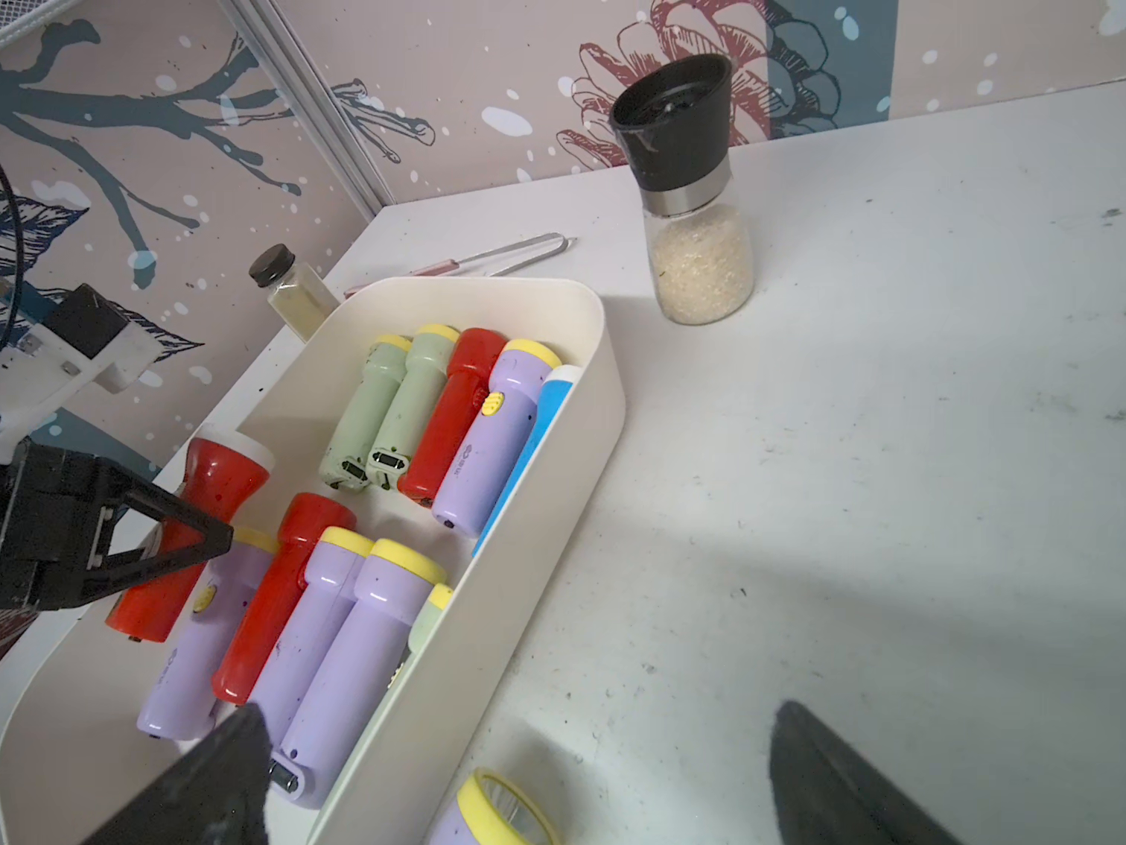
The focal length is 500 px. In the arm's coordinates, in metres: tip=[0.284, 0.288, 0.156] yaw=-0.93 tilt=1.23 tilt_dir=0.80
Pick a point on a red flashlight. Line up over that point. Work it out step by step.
Red flashlight: at (206, 496)
Going straight down, the gripper lands at: (670, 831)
Error right in the image ≈ -0.223 m
Error up in the image ≈ 0.146 m
Image right, in the arm's axes = (cos(yaw), sin(yaw)) = (cos(-0.93), sin(-0.93)) = (0.598, -0.802)
Image up, in the arm's axes = (-sin(yaw), cos(yaw)) = (0.802, 0.598)
Move = error right × image right + error up × image up = -0.223 × (0.598, -0.802) + 0.146 × (0.802, 0.598) = (-0.016, 0.266) m
Goal = tip + move = (0.284, 0.288) + (-0.016, 0.266) = (0.268, 0.554) m
Distance to move = √((-0.016)² + 0.266²) = 0.266 m
Already lined up (within 0.02 m)? 0.266 ≥ 0.02, so no
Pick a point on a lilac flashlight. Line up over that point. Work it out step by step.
Lilac flashlight: at (491, 843)
Going straight down, the gripper lands at: (670, 831)
Error right in the image ≈ -0.056 m
Error up in the image ≈ -0.006 m
Image right, in the arm's axes = (cos(yaw), sin(yaw)) = (cos(-0.93), sin(-0.93)) = (0.598, -0.802)
Image up, in the arm's axes = (-sin(yaw), cos(yaw)) = (0.802, 0.598)
Move = error right × image right + error up × image up = -0.056 × (0.598, -0.802) + (-0.006) × (0.802, 0.598) = (-0.038, 0.041) m
Goal = tip + move = (0.284, 0.288) + (-0.038, 0.041) = (0.246, 0.329) m
Distance to move = √((-0.038)² + 0.041²) = 0.056 m
Already lined up (within 0.02 m)? 0.056 ≥ 0.02, so no
